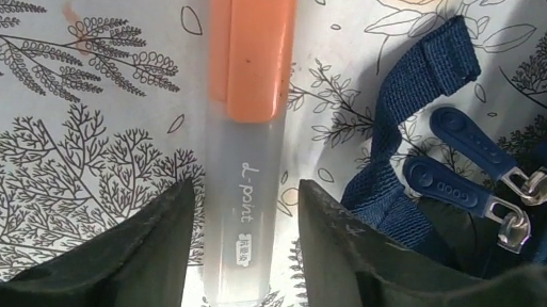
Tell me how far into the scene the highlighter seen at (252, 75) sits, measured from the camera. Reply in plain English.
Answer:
Close to 12.4 centimeters.
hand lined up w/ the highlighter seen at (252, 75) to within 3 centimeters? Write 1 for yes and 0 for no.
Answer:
0
